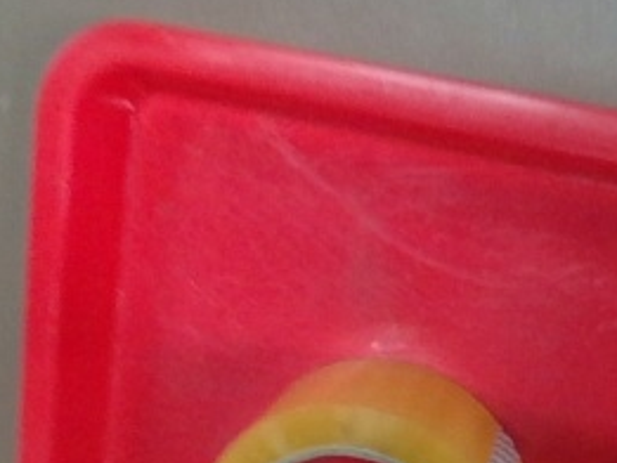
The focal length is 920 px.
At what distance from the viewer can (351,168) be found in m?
0.325

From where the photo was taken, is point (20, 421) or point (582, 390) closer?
point (582, 390)

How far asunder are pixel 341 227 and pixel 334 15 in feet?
0.234

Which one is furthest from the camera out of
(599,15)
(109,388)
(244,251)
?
(109,388)

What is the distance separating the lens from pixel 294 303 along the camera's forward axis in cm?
34.1

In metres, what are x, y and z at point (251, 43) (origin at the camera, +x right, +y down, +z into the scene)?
(-0.018, -0.059, 0.304)

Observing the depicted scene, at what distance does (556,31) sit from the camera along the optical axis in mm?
299

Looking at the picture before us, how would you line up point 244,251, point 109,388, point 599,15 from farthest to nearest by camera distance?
point 109,388
point 244,251
point 599,15

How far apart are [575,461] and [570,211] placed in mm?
91

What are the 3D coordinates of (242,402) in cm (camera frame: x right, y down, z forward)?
(-2.6, 6.8, 35.6)

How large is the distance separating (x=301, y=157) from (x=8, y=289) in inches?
5.53

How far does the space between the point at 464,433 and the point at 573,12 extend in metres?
0.137

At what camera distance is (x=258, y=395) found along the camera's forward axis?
353mm

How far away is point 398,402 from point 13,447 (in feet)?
0.630

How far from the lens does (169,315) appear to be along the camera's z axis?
1.174 ft

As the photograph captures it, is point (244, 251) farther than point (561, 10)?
Yes

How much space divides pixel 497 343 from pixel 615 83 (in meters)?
0.094

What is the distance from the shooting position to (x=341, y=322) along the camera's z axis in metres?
0.337

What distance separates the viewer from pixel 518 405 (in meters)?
0.322

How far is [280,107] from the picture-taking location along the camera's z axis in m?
0.321

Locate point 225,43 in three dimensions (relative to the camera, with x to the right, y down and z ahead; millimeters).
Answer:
(-26, -59, 305)

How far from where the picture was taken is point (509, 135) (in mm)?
283

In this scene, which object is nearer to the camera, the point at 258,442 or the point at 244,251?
the point at 258,442
